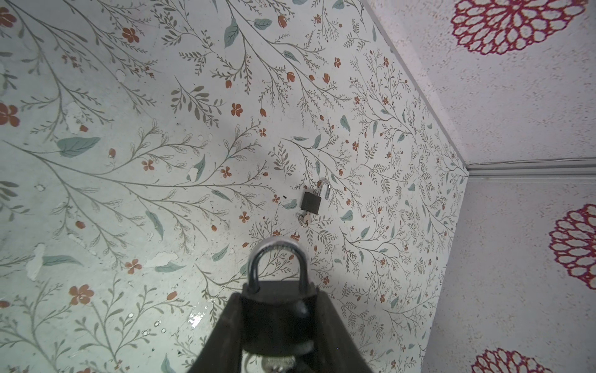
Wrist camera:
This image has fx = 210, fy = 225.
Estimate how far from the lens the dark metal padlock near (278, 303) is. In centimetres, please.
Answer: About 8.3 centimetres.
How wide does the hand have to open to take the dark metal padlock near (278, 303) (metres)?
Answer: About 0.032 metres.
